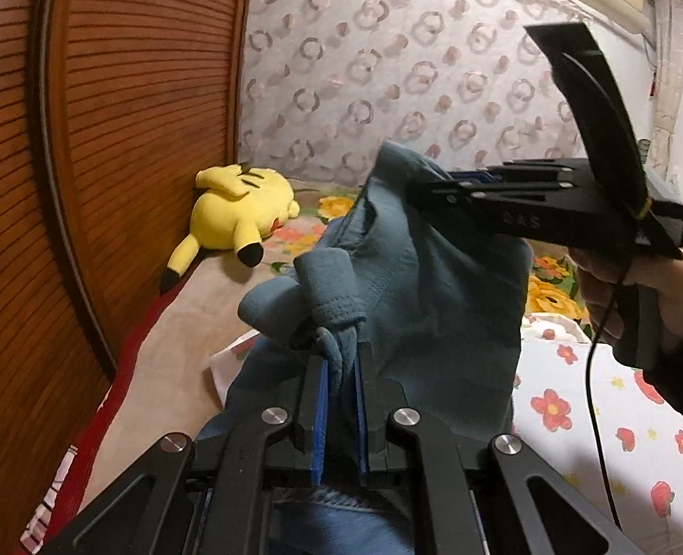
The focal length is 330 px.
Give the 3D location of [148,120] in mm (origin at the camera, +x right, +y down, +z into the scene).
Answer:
(-393, -318, 535)

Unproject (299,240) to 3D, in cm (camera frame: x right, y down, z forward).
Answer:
(-11.1, -9.7, 86.8)

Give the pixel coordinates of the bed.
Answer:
(616, 426)

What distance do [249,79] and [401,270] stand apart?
78.82 inches

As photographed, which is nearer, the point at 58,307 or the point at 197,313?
the point at 58,307

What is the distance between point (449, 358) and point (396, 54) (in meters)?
1.87

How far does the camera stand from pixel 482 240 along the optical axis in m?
0.15

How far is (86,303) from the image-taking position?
47.2 cm

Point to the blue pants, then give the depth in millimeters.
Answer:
(435, 298), 138 millimeters

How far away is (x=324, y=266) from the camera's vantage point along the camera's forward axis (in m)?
0.11

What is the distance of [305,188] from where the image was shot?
1188mm

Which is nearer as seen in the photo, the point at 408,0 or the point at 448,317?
the point at 448,317

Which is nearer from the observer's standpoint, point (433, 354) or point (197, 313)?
point (433, 354)

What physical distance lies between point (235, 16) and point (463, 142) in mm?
1457

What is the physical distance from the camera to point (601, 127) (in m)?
0.10

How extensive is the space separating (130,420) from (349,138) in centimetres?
178.8

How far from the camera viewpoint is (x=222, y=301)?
0.63 metres

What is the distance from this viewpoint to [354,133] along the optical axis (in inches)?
70.36

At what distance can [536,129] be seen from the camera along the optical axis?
1.60 meters
